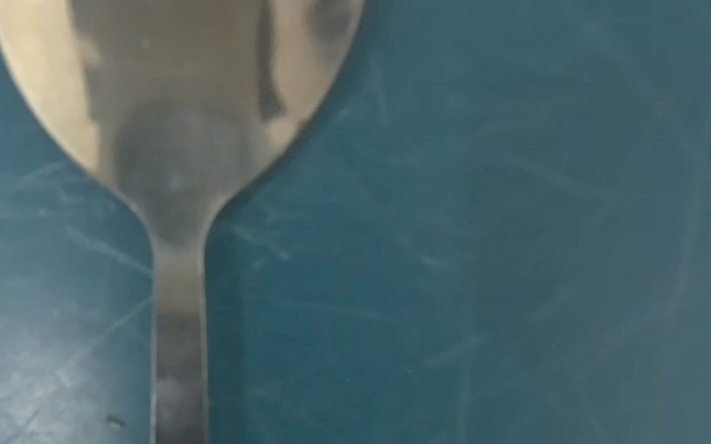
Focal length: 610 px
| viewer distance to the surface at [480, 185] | 3.2 inches. |
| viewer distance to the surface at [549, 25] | 3.0 inches. |
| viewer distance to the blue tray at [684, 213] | 3.4 inches. |
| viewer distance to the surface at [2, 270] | 2.8 inches. |
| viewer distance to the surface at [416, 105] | 3.0 inches. |
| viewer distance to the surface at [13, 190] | 2.7 inches. |
